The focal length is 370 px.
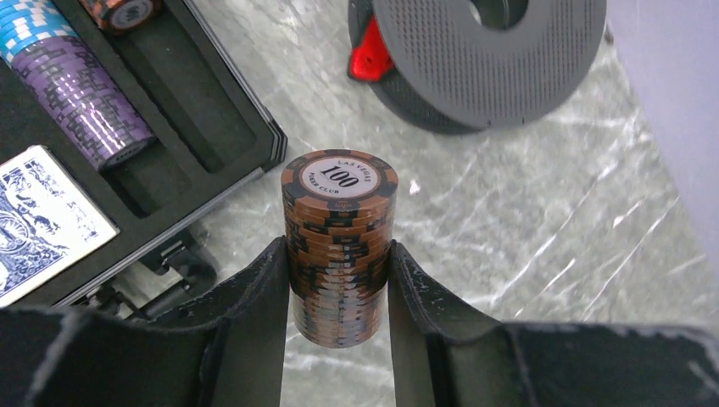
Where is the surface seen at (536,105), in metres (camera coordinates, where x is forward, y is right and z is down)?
(0.286, 0.140, -0.079)

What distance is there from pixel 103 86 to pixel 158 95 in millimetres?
41

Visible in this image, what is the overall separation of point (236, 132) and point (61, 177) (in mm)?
106

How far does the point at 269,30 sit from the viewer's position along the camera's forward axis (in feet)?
0.953

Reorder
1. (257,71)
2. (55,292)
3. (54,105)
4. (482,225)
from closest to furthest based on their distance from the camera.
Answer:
(54,105) → (55,292) → (257,71) → (482,225)

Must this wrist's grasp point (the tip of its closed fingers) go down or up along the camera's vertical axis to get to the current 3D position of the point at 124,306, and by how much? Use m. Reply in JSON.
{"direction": "down", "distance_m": 0.054}

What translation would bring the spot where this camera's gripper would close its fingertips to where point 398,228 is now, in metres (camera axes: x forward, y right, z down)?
(0.189, 0.043, 0.003)

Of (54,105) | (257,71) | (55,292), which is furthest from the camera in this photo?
(257,71)

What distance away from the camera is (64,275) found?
0.222m

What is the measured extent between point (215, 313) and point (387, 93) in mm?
276

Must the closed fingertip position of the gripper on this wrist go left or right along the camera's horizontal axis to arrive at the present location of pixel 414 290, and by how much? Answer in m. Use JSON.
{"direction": "right", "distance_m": 0.020}

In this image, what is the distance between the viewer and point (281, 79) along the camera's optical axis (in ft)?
0.975

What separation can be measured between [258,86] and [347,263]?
221 millimetres

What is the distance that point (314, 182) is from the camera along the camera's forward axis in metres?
0.121

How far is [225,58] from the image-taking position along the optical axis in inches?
9.34

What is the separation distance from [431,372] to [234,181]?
0.217 m

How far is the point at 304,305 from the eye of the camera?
136 millimetres

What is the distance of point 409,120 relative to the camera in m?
0.329

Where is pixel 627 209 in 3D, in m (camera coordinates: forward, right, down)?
(0.411, 0.305, 0.004)

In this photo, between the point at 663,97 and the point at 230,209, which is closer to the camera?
the point at 230,209

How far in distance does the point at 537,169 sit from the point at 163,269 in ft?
1.146

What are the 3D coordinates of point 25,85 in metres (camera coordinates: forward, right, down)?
(0.202, -0.186, -0.067)

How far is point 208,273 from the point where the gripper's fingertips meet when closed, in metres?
0.167

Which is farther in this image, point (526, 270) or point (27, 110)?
point (526, 270)

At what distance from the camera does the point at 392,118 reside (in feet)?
1.068

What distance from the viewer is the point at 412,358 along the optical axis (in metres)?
0.070

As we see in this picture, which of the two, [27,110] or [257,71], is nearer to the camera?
[27,110]
